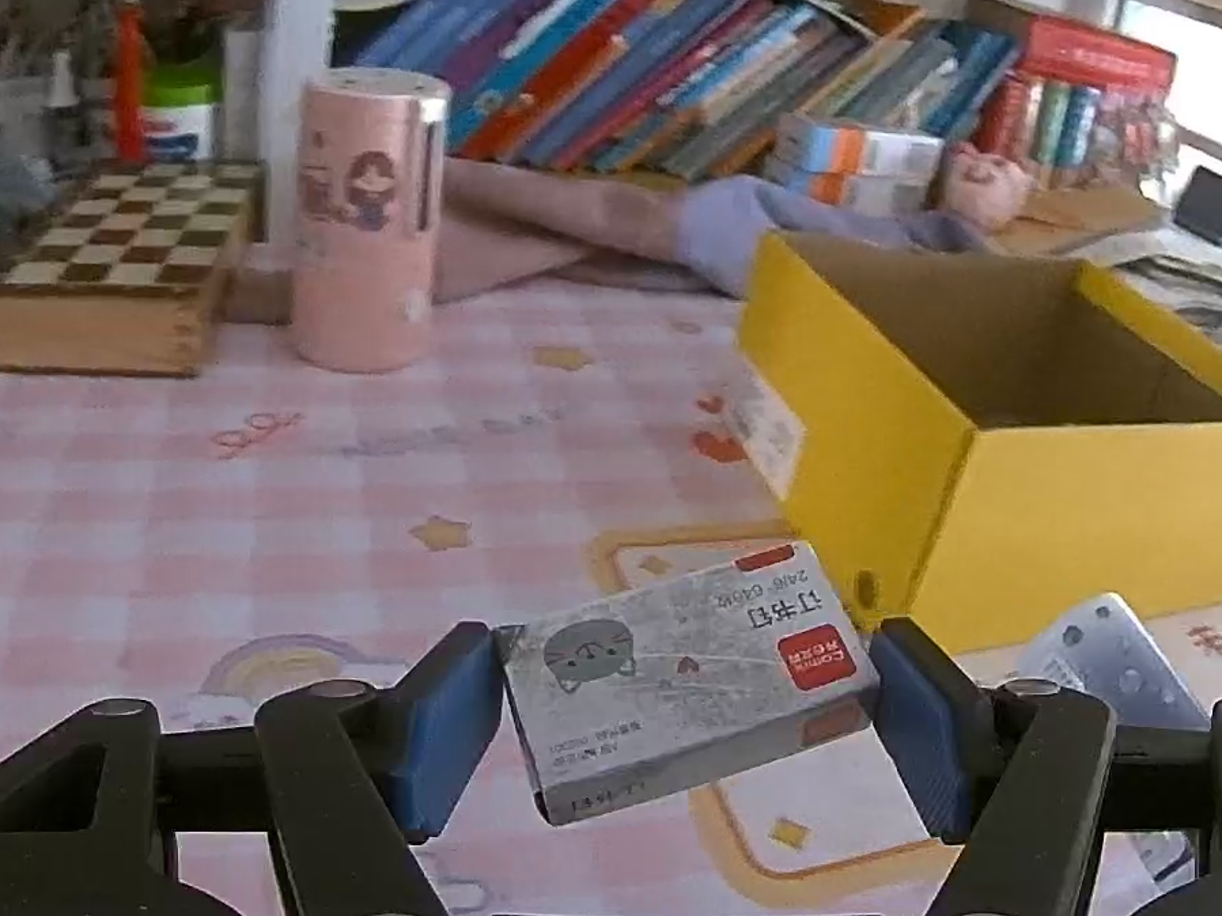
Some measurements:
> From where this photo was taken, how far away is the small grey box, in cm?
13.4cm.
> The small grey box — how long is it, in cm?
4.9cm.
